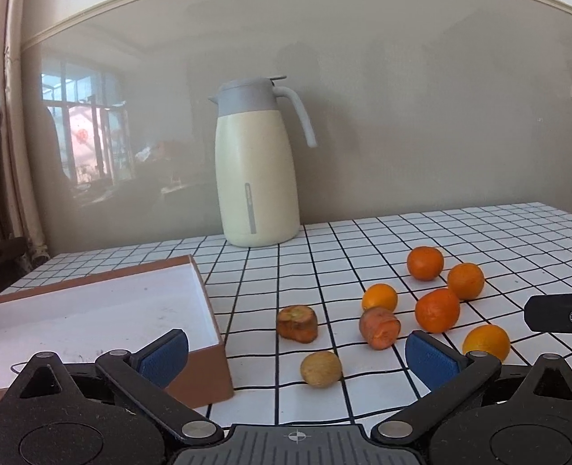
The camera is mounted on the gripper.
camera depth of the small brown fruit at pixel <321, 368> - 8.1 inches.
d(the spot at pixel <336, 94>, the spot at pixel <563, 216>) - 20.9 inches.
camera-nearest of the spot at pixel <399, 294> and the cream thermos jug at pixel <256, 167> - The spot at pixel <399, 294>.
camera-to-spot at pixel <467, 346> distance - 7.8 inches.
